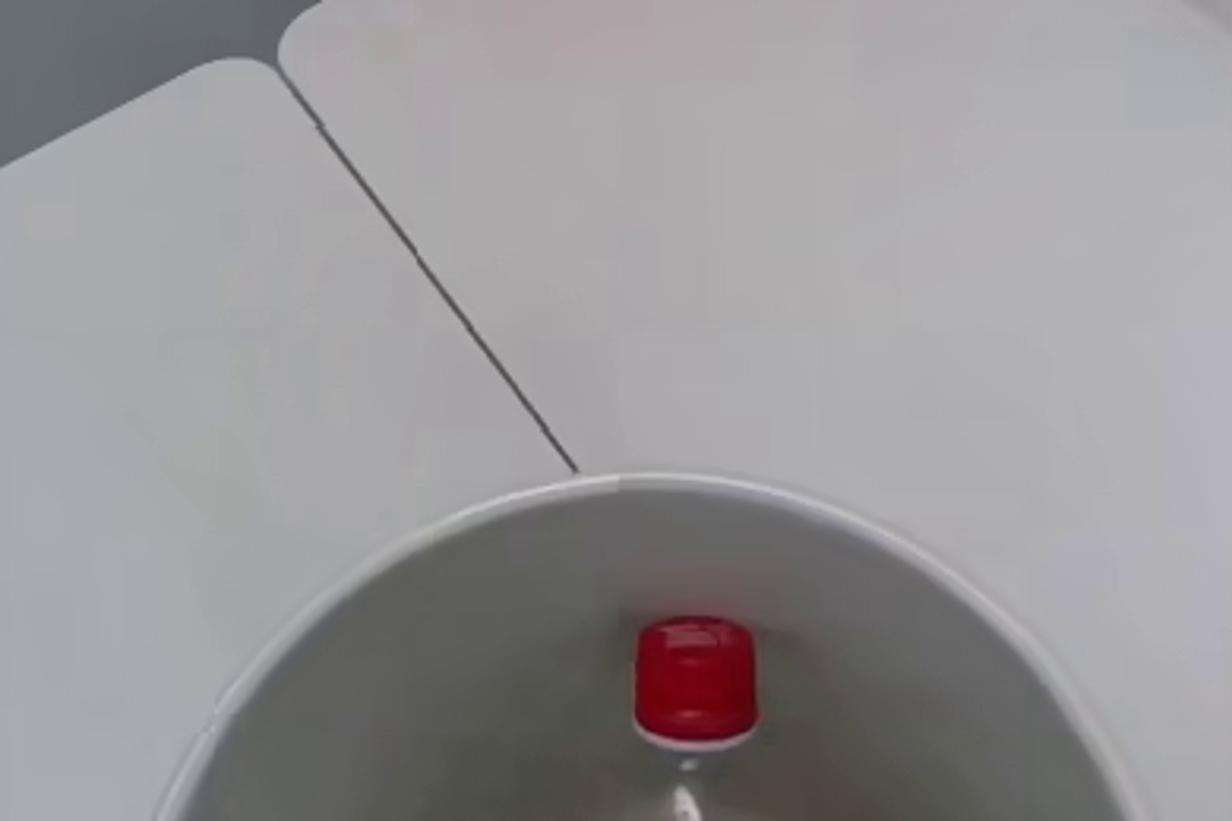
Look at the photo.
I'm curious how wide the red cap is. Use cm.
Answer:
3.0cm
